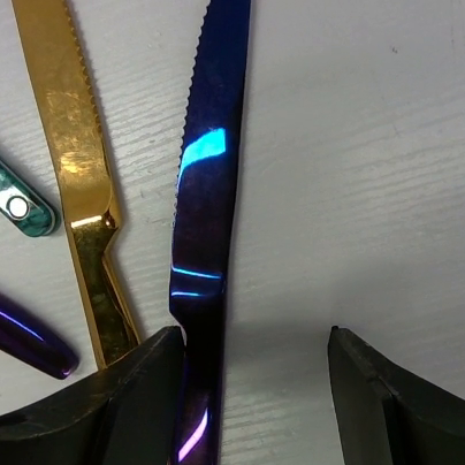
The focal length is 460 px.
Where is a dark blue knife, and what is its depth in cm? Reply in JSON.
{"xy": [210, 154], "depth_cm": 14.0}
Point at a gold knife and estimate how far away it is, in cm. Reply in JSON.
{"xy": [54, 58], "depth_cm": 14.1}
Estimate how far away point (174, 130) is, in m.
0.143
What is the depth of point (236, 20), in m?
0.134
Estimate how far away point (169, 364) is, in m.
0.127
